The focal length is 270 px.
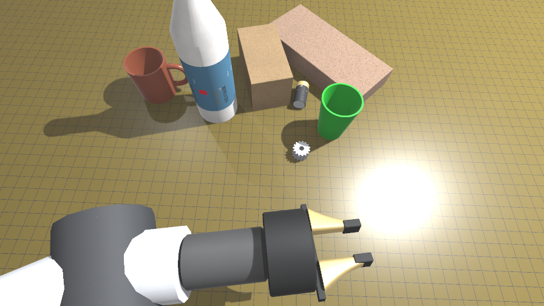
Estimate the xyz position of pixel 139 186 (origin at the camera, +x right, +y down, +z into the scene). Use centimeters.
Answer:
(-22.7, 5.8, 46.1)

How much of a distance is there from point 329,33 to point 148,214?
0.501m

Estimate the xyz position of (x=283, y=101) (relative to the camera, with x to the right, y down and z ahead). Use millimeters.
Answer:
(22, -100, 527)

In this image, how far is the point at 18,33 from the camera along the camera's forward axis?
1.994 ft

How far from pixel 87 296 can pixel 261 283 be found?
0.815ft

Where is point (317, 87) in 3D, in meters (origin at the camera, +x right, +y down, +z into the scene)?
(0.095, -0.138, 0.565)

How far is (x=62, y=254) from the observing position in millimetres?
220

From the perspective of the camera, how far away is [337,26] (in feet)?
2.125

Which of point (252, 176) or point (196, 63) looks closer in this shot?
point (196, 63)

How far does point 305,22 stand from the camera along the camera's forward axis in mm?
583

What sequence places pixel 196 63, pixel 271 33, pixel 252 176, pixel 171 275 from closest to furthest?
1. pixel 171 275
2. pixel 196 63
3. pixel 252 176
4. pixel 271 33

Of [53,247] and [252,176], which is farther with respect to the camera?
[252,176]

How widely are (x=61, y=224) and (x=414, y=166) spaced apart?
1.684 ft

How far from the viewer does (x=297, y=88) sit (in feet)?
1.748

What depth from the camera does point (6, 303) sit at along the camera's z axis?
19.4 centimetres

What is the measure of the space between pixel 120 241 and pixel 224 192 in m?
0.236

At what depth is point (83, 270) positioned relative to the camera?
0.212 m

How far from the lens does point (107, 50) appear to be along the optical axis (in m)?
0.593

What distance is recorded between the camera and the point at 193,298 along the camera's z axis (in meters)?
0.390

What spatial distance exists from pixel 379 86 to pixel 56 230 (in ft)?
1.820

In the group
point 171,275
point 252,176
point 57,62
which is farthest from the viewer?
point 57,62

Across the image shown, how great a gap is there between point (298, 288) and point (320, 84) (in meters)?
0.421

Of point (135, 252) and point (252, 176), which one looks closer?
point (135, 252)
